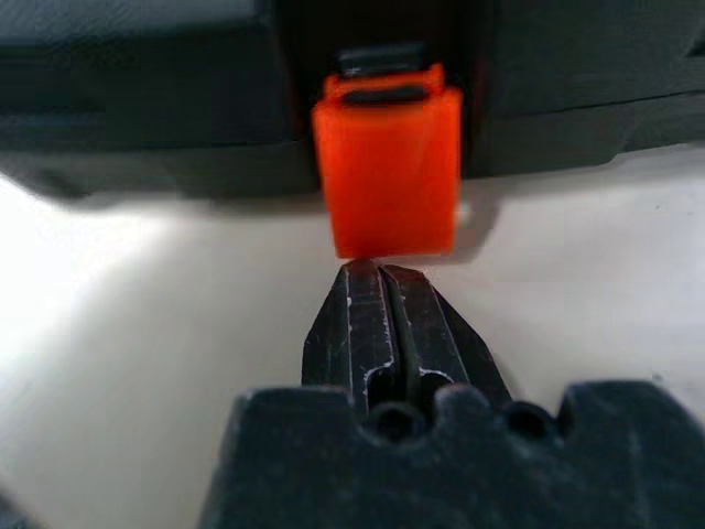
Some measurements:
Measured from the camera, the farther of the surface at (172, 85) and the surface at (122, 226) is the surface at (122, 226).
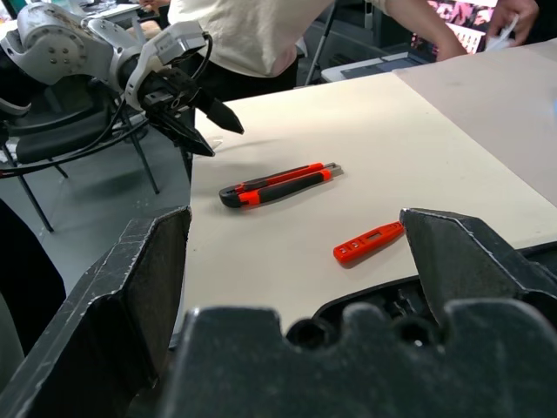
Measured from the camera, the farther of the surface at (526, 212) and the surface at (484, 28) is the surface at (484, 28).
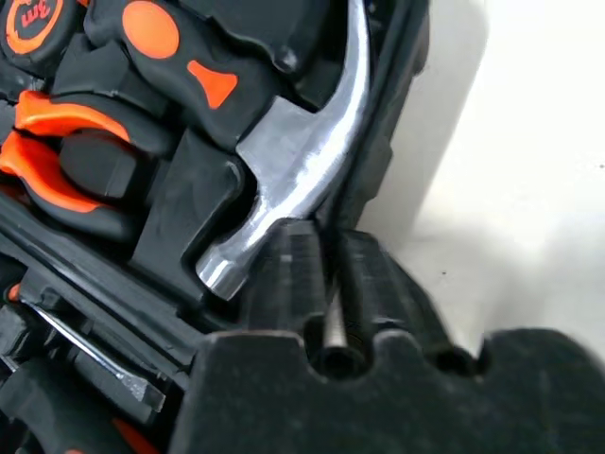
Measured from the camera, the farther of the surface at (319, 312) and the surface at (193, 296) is the surface at (193, 296).
